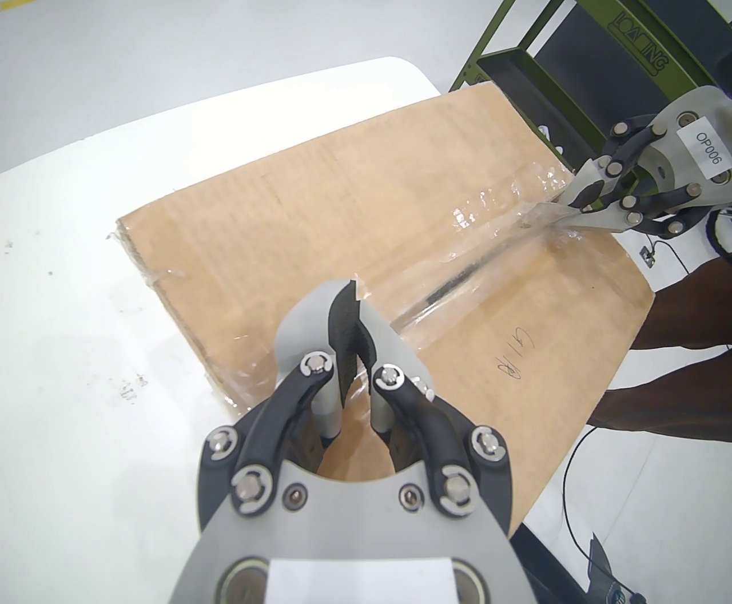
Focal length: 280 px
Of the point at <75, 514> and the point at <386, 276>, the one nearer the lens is the point at <386, 276>.
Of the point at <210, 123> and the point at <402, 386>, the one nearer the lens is the point at <402, 386>.
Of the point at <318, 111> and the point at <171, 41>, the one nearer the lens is the point at <318, 111>.
